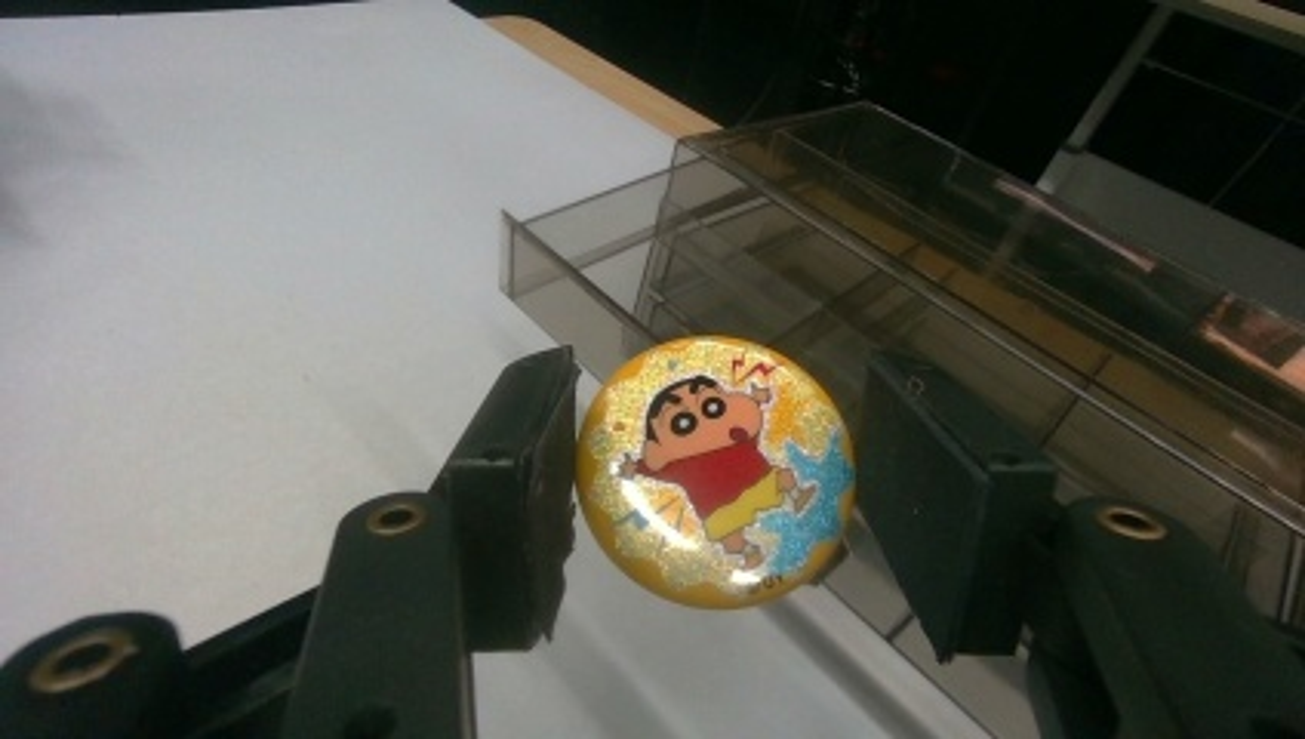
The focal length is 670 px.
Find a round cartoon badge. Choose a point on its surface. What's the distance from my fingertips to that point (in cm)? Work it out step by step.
Where the fingertips would meet: at (704, 408), depth ≈ 11.2 cm
Round cartoon badge: at (712, 451), depth ≈ 8.7 cm
Ahead = object depth − fingertip depth = 8.7 − 11.2 = -2.5 cm
Right of the fingertips ≈ -0.1 cm
Down from the fingertips ≈ 0.4 cm
Distance = √(ahead² + right² + down²) = √((-2.5)² + (-0.1)² + 0.4²) = 2.5 cm
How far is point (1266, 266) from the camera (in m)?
1.366
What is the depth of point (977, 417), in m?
0.079
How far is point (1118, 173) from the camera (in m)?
1.421
